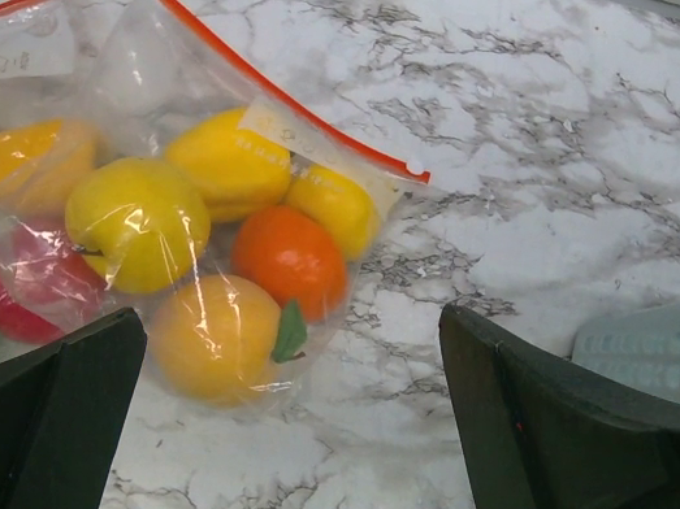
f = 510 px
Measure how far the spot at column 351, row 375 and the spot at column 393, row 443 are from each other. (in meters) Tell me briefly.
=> I get 0.061 meters.
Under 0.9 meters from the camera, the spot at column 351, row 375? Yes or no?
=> Yes.
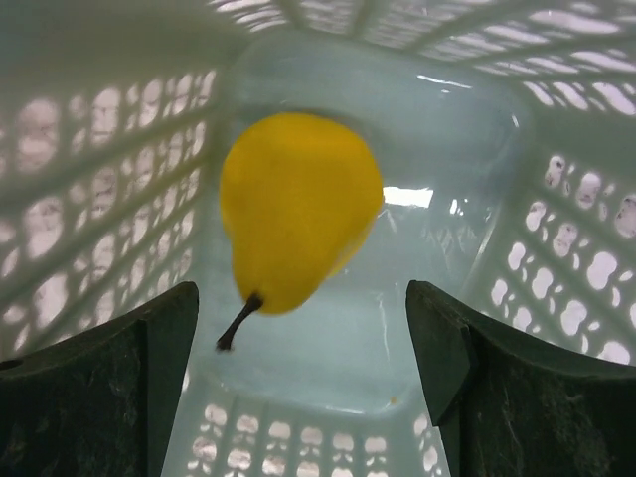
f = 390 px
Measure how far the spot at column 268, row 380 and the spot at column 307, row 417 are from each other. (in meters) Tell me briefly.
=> I get 0.039 meters.
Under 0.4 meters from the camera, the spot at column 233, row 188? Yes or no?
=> Yes.
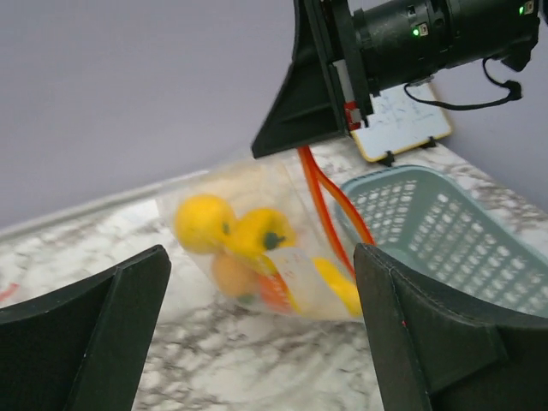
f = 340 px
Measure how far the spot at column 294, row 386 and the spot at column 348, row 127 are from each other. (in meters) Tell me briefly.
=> I get 0.359 meters.
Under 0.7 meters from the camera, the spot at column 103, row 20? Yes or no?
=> Yes.
